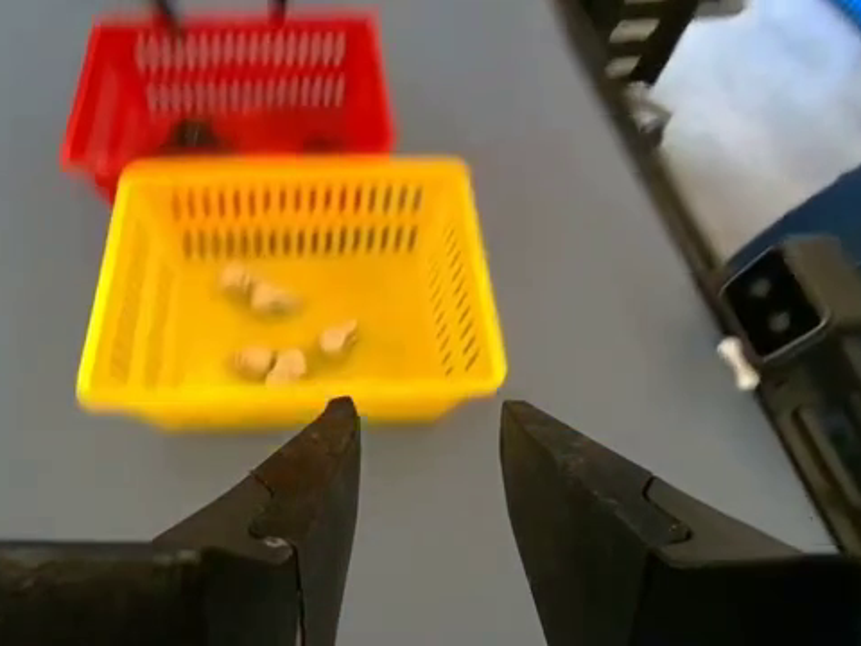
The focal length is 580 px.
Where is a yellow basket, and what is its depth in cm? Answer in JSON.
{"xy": [350, 230], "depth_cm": 28.8}
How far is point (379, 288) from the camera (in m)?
0.293
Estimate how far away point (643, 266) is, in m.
0.311
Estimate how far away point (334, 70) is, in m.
0.341
